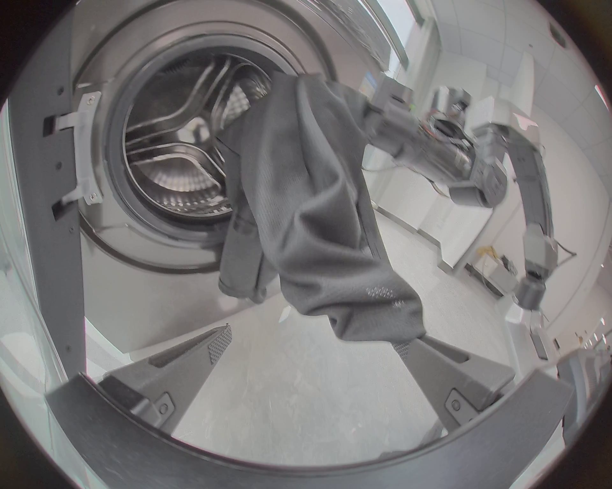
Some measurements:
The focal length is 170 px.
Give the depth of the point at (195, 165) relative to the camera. Approx. 15.7 inches.
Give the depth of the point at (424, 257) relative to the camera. Approx. 58.3 inches.
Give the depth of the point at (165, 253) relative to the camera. Approx. 8.7 inches.
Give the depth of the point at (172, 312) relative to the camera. Approx. 11.1 inches.
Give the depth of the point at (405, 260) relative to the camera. Approx. 49.6 inches.
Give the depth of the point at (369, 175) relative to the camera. Approx. 69.0 inches.
